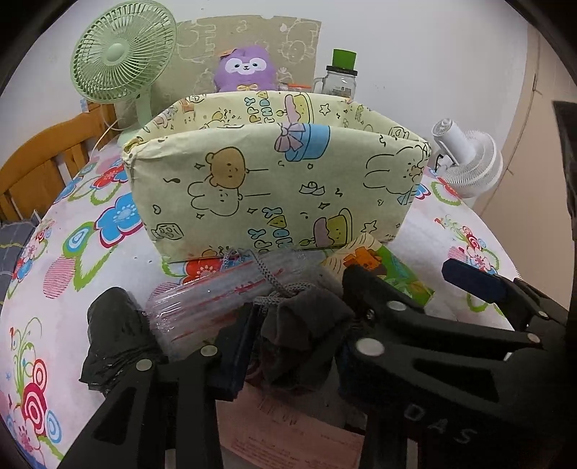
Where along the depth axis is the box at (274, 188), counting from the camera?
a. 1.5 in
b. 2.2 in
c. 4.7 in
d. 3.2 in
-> c
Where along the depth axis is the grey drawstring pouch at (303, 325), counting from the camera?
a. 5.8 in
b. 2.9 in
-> b
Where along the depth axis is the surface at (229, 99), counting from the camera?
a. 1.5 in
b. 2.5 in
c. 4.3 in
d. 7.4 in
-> d
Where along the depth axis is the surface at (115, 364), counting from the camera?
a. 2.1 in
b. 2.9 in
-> b
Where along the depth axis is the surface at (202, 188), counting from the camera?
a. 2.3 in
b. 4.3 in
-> b
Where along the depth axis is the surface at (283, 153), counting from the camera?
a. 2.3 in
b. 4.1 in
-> b
